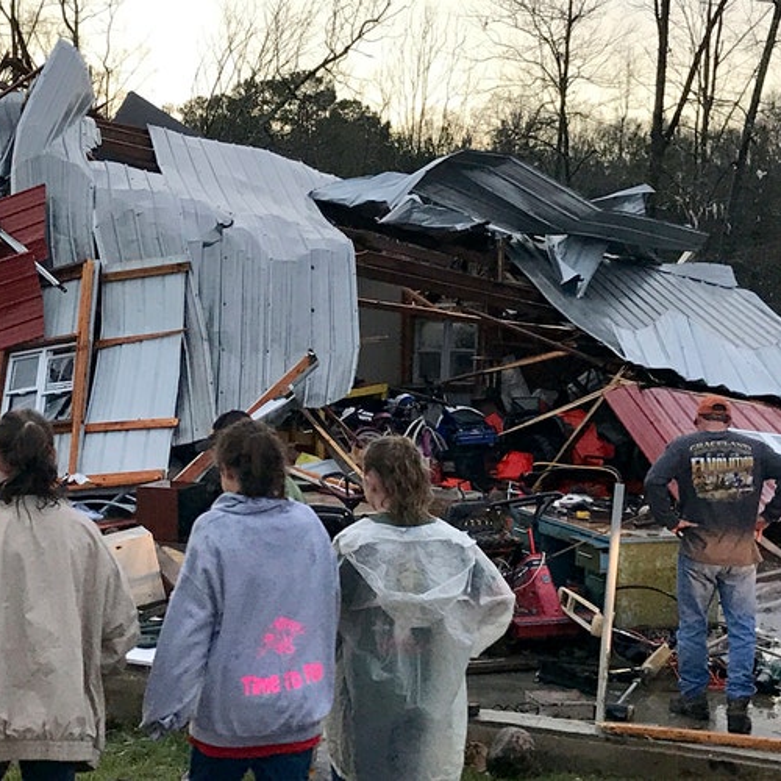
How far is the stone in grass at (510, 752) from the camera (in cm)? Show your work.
Edges: (510, 726), (510, 778)
Physical size ≈ 23.8 cm
Size in the image = 778 − 726 = 52 px
Focal length ≈ 1160 px
Distance from the camera = focal length × physical size ÷ size in the image = 1160 × 23.8 ÷ 52 = 530.9 cm
